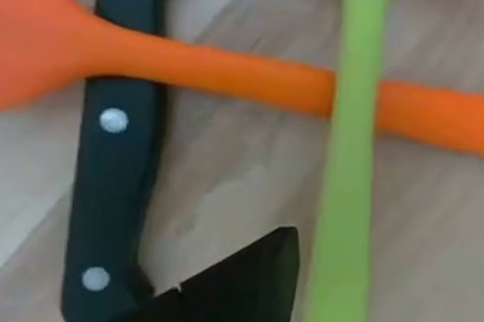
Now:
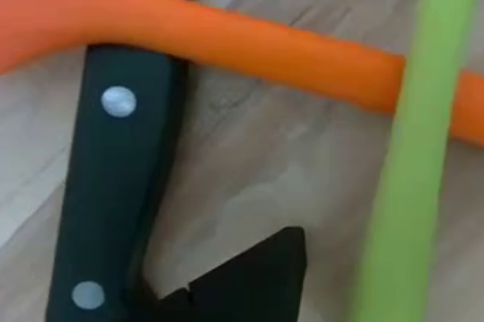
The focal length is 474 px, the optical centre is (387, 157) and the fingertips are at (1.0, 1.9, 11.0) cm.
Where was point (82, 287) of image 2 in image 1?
[90, 273]
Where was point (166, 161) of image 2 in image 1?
[153, 167]
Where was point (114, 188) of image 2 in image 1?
[113, 191]
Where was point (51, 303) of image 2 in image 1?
[65, 288]
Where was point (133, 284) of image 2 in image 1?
[132, 270]
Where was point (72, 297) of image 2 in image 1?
[82, 282]
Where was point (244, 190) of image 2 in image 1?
[216, 187]
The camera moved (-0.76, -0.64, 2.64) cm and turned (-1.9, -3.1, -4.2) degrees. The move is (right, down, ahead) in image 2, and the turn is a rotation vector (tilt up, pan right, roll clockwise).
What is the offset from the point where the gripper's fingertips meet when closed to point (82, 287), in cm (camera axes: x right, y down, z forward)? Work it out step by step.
Match in image 1: (90, 273)
Lens distortion: small
Corrected for the turn = (90, 273) rotated by (1.9, 3.1, 4.2) degrees = (120, 233)
Parallax in y = 233 − 287 = -54 px
Pixels from centre = 233 − 157 = 76 px
Depth = (focal length × move down − pixels from centre × move ahead) / parallax = (474 × (-0.64) − 76 × 2.64) / (-54) = (-303.36 − 200.64) / (-54) = -504 / (-54) = 9.3 cm
Right of the camera = (x − centre x) × depth / focal length = (82 − 387) × 9.3 / 474 = -6.0 cm
Down from the camera = (y − centre y) × depth / focal length = (287 − 157) × 9.3 / 474 = 2.6 cm
From the fingertips = (right, down, depth) − fingertips = (-6.0, 2.6, 9.3) − (1.0, 1.9, 11.0) = (-7.0, 0.7, -1.7) cm
If I closed now, would that point be between the fingertips? no
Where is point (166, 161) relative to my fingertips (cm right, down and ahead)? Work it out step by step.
Match in image 1: (153, 167)
Lens distortion: small
Corrected for the turn = (153, 167) rotated by (1.9, 3.1, 4.2) degrees = (184, 135)
Parallax in y = 135 − 161 = -26 px
Pixels from centre = 135 − 157 = -22 px
Depth = (focal length × move down − pixels from centre × move ahead) / parallax = (474 × (-0.64) − (-22) × 2.64) / (-26) = (-303.36 − (-58.08)) / (-26) = -245.28 / (-26) = 9.4 cm
Right of the camera = (x − centre x) × depth / focal length = (166 − 387) × 9.4 / 474 = -4.4 cm
Down from the camera = (y − centre y) × depth / focal length = (161 − 157) × 9.4 / 474 = 0.1 cm
From the fingertips = (right, down, depth) − fingertips = (-4.4, 0.1, 9.4) − (1.0, 1.9, 11.0) = (-5.4, -1.8, -1.6) cm
If I closed now, would that point be between the fingertips? no
